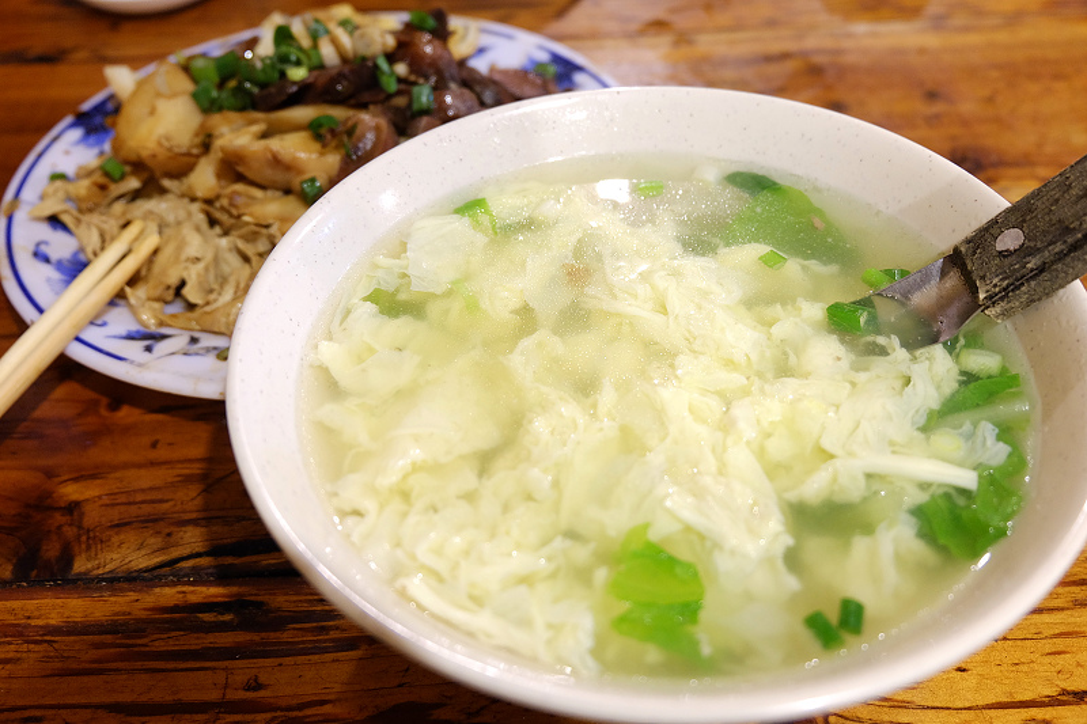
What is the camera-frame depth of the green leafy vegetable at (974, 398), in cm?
21.0
